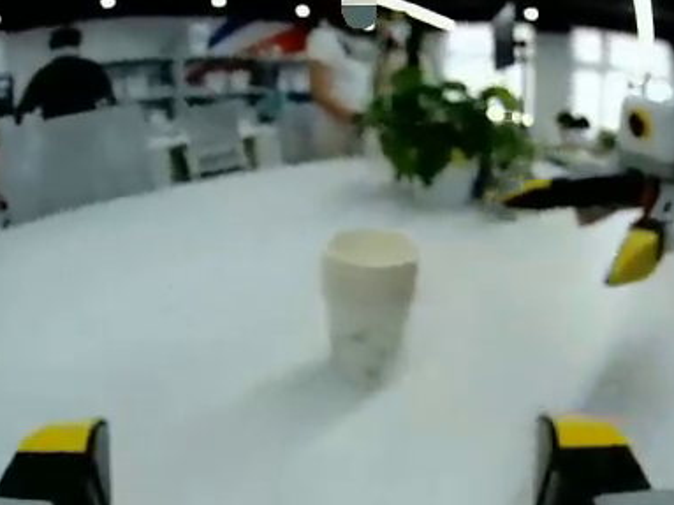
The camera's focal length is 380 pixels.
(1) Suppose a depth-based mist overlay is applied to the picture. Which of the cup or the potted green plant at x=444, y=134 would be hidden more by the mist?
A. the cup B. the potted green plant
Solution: B
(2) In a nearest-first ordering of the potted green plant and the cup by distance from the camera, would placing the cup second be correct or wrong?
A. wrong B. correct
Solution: A
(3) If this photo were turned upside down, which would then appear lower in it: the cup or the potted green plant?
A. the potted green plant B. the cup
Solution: A
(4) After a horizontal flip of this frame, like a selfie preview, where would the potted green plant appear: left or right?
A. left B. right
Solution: A
